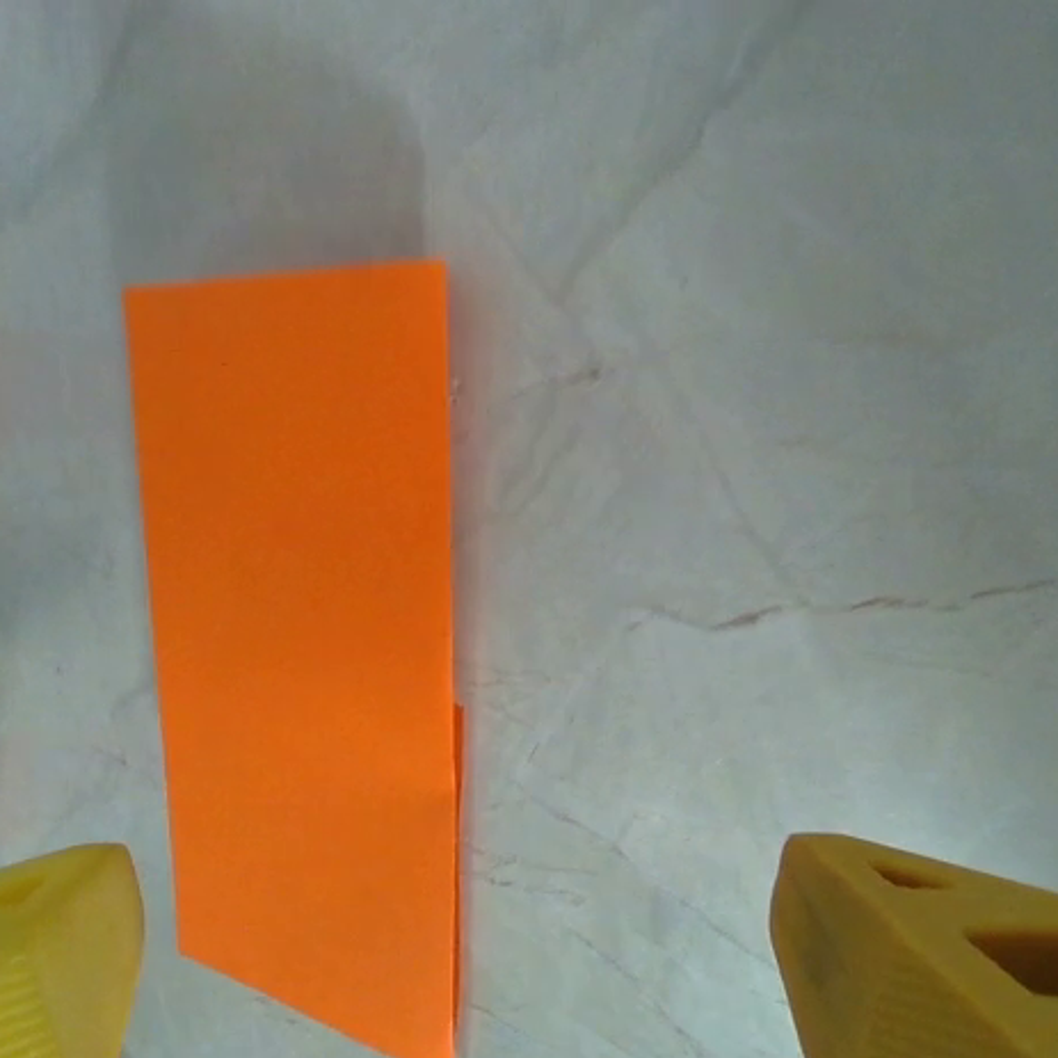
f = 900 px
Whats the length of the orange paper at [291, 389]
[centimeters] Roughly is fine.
19 centimeters

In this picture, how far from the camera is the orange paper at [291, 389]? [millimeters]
206 millimeters

